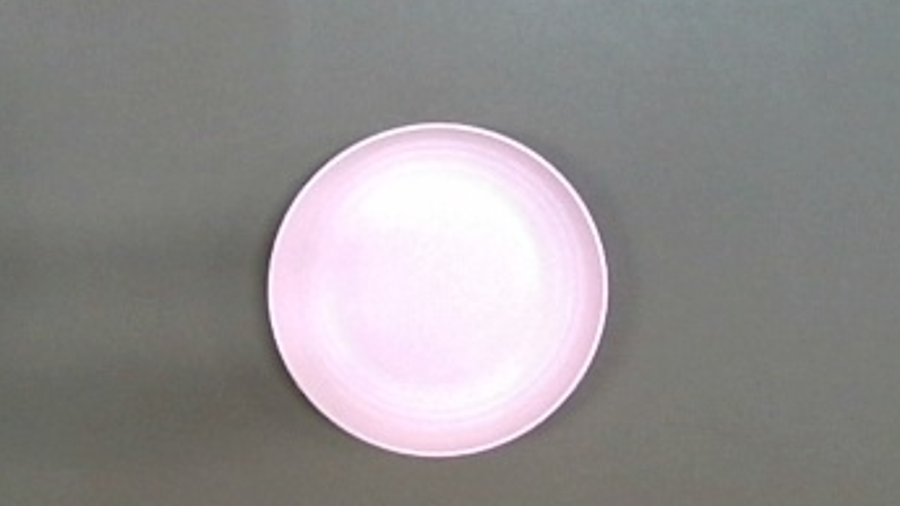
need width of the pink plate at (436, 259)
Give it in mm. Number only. 195
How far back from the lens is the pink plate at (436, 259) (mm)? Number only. 600
